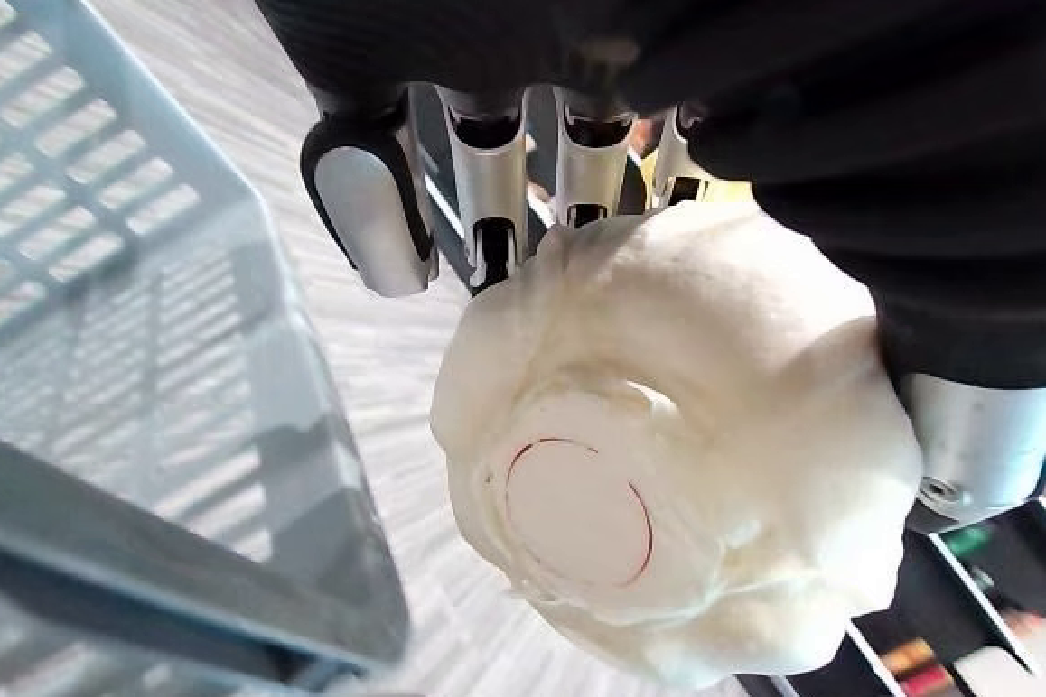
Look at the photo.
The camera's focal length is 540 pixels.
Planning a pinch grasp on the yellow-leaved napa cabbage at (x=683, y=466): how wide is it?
Around 0.083 m, I'd say.
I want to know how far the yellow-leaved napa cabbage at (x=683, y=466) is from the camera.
Somewhere near 0.088 m.
